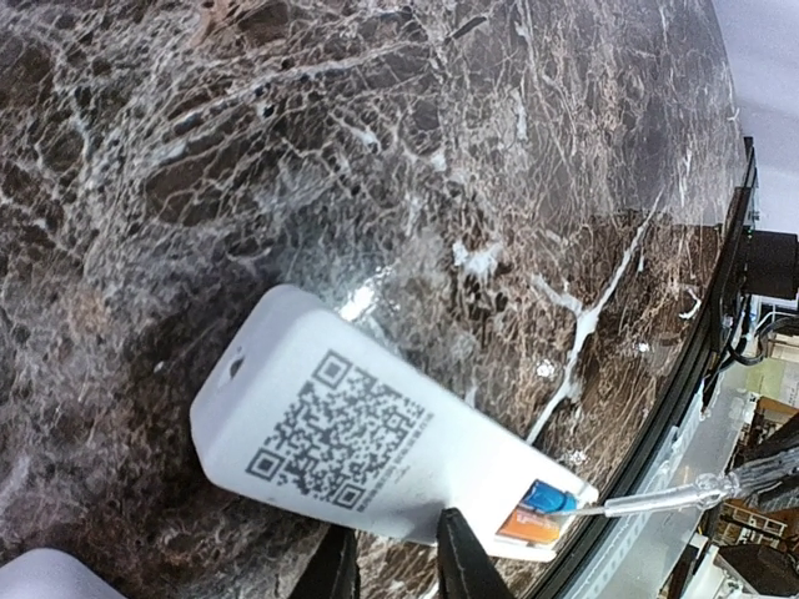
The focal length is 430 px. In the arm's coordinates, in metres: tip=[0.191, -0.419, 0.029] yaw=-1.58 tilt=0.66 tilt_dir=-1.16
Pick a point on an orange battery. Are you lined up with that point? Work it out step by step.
Orange battery: pixel (526, 524)
Spot straight below the gripper: (399, 527)
Offset right in the image ≈ 0.045 m
Offset up in the image ≈ -0.021 m
Image right, in the arm's axes = (cos(yaw), sin(yaw)) = (cos(-1.58), sin(-1.58)) = (-0.009, -1.000)
Image up, in the arm's axes = (-sin(yaw), cos(yaw)) = (1.000, -0.009)
Move = offset right × image right + offset up × image up = 0.045 × (-0.009, -1.000) + (-0.021) × (1.000, -0.009) = (-0.021, -0.045) m
Target = tip + move = (0.191, -0.419) + (-0.021, -0.045) = (0.170, -0.464) m
Length of the move = √((-0.021)² + (-0.045)²) = 0.050 m
Lined up (within 0.02 m)? 0.050 ≥ 0.02, so no
